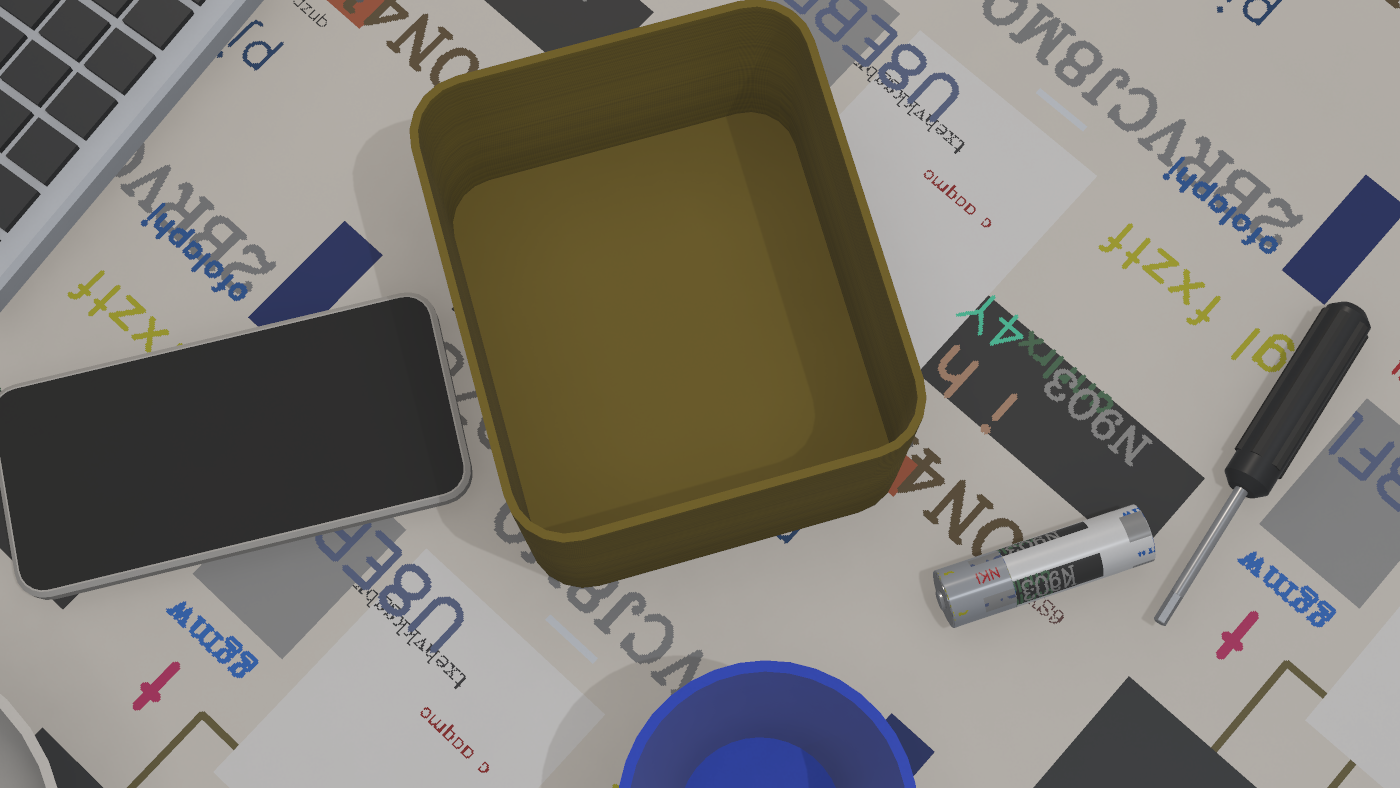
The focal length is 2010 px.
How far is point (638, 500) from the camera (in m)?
0.621
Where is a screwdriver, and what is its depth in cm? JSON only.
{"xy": [1282, 424], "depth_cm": 61.3}
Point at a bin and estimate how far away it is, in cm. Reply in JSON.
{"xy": [668, 291], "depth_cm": 63.7}
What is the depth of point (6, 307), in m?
0.640
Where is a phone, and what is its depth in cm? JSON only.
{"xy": [229, 446], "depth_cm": 62.1}
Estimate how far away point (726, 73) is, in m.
0.617
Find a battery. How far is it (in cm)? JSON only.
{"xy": [1044, 565], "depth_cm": 60.1}
